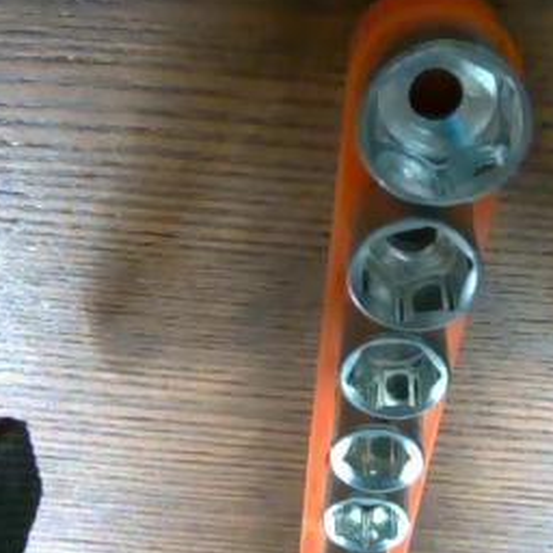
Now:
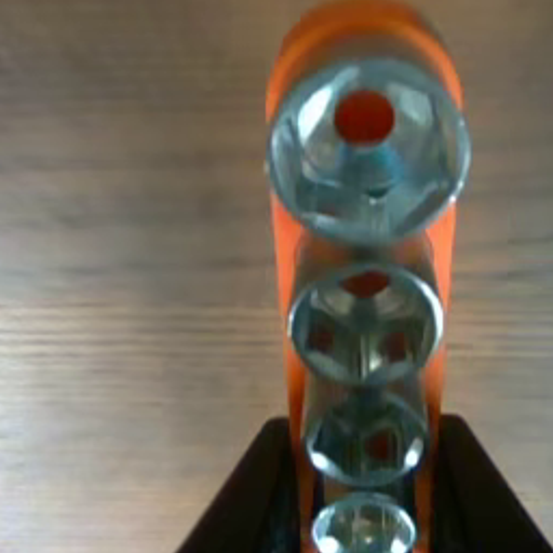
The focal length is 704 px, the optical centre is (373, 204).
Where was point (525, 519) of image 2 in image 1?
on the gripper
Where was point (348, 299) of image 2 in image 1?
moved
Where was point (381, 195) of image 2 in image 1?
moved
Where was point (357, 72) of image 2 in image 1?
moved
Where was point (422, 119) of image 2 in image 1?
moved
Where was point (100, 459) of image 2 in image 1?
[81, 324]
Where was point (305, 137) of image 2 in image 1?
moved
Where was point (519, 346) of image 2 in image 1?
out of view
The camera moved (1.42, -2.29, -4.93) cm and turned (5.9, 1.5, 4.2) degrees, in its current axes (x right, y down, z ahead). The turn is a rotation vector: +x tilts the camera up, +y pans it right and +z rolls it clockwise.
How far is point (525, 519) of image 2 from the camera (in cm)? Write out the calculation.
In image 1: it moves with the camera, so can't triangulate
Depth ≈ 6.5 cm
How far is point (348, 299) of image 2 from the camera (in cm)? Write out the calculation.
In image 1: it moved, so can't triangulate
Depth ≈ 6.9 cm
